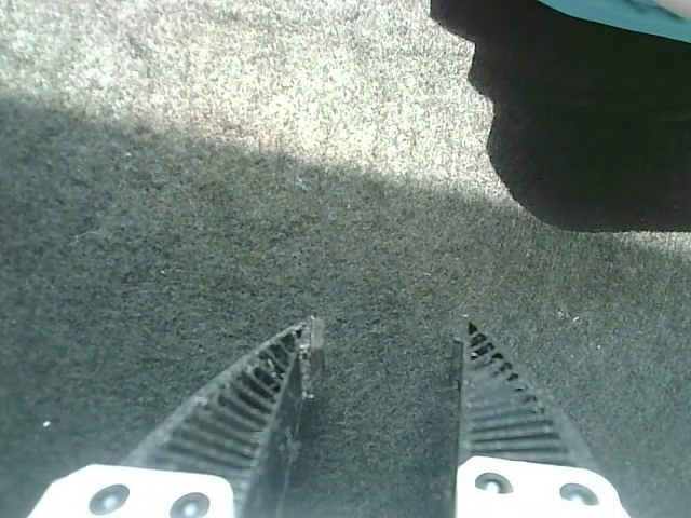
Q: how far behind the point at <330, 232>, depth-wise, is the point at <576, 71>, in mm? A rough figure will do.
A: 33 mm.
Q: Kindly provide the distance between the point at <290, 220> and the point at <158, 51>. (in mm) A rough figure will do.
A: 70 mm.
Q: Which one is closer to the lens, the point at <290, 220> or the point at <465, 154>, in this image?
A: The point at <290, 220>.
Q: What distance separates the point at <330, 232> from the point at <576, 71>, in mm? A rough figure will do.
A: 112 mm.
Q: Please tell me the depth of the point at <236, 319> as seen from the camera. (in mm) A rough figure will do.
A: 138 mm.
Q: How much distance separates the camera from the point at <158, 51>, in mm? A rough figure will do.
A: 155 mm.
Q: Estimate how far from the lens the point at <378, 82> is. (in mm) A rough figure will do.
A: 167 mm.
